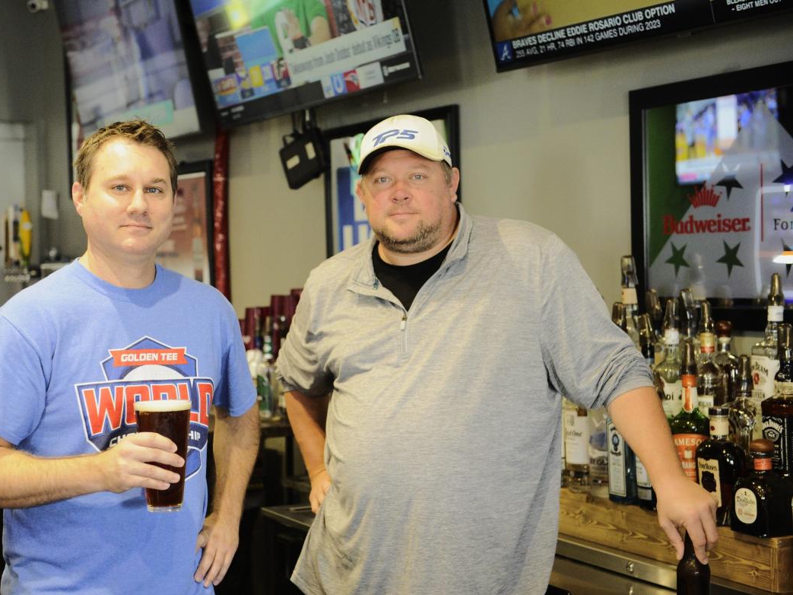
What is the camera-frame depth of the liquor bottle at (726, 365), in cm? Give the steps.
Opposite edges: (719, 320), (733, 398)
True size across the line of sight ≈ 18.4 cm
Size in the image = sqrt((733 - 719)^2 + (398 - 320)^2) = 79 px
Focal length ≈ 1040 px
Distance = focal length * true size / size in the image = 1040 * 18.4 / 79 = 242.2 cm
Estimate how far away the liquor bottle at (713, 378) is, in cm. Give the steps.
Opposite edges: (703, 331), (707, 415)
True size across the line of sight ≈ 19.1 cm
Size in the image = sqrt((707 - 703)^2 + (415 - 331)^2) = 84 px
Distance = focal length * true size / size in the image = 1040 * 19.1 / 84 = 236.5 cm
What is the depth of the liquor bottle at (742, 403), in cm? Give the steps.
Opposite edges: (742, 354), (742, 450)
True size across the line of sight ≈ 21.3 cm
Size in the image = 450 - 354 = 96 px
Distance = focal length * true size / size in the image = 1040 * 21.3 / 96 = 230.8 cm
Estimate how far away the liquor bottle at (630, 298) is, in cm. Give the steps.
Opposite edges: (631, 254), (632, 339)
True size across the line of sight ≈ 21.2 cm
Size in the image = sqrt((632 - 631)^2 + (339 - 254)^2) = 85 px
Distance = focal length * true size / size in the image = 1040 * 21.2 / 85 = 259.4 cm
